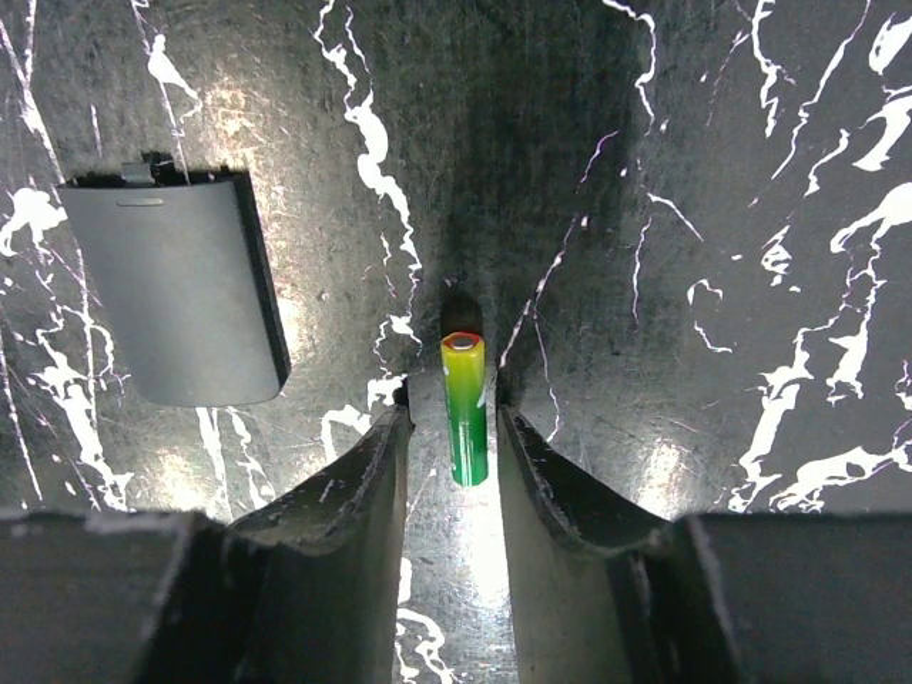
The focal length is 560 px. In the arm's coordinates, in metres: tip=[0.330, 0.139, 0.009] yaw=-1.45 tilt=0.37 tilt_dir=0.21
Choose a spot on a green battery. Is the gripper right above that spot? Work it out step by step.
Green battery: at (460, 348)
Spot straight below the gripper: (454, 420)
Offset right in the image ≈ 0.002 m
Offset up in the image ≈ 0.027 m
Image right, in the arm's axes = (cos(yaw), sin(yaw)) = (cos(-1.45), sin(-1.45)) = (0.121, -0.993)
Image up, in the arm's axes = (-sin(yaw), cos(yaw)) = (0.993, 0.121)
Move = offset right × image right + offset up × image up = 0.002 × (0.121, -0.993) + 0.027 × (0.993, 0.121) = (0.027, 0.001) m
Target = tip + move = (0.330, 0.139) + (0.027, 0.001) = (0.357, 0.140) m
Distance to move = √(0.027² + 0.001²) = 0.027 m
Lined up (within 0.02 m)? 0.027 ≥ 0.02, so no
